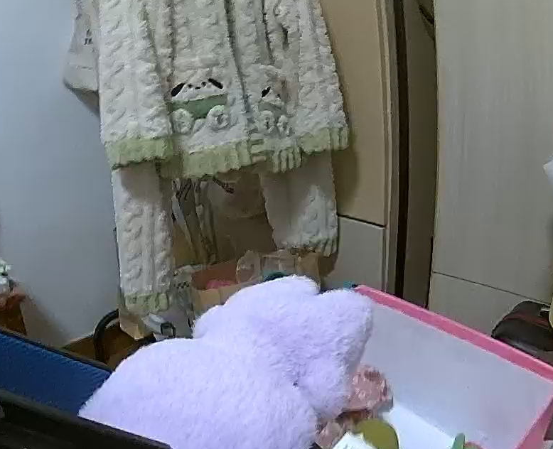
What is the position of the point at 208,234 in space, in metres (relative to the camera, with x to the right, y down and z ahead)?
(-0.214, 0.032, 1.681)

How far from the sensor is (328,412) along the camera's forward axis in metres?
0.141

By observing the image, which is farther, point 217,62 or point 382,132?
point 382,132

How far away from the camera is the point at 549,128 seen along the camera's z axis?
2.981 ft

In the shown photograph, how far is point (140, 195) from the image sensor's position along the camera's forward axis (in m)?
1.057

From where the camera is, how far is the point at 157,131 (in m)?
0.964

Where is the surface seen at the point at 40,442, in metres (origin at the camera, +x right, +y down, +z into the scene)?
(-0.040, 0.037, 0.079)

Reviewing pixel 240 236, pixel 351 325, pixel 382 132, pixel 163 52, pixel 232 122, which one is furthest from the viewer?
pixel 240 236

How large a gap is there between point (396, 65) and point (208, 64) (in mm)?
467

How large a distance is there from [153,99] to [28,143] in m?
0.665

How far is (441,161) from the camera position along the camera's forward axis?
1.074 meters

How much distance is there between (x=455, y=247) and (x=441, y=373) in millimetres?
723

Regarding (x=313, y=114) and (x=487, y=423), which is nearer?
(x=487, y=423)

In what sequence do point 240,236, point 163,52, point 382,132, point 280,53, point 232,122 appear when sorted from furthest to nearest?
point 240,236, point 382,132, point 280,53, point 232,122, point 163,52

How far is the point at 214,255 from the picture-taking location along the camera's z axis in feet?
5.557

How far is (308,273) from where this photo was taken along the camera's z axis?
130.4cm

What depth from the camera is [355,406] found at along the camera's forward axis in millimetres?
404

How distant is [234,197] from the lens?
1550 mm

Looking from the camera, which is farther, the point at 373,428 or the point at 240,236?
the point at 240,236

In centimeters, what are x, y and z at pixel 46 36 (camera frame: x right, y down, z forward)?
(-63.3, -57.5, 137.8)

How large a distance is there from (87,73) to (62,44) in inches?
5.42

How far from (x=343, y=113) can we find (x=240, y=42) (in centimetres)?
28.2

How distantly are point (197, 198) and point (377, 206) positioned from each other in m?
0.606
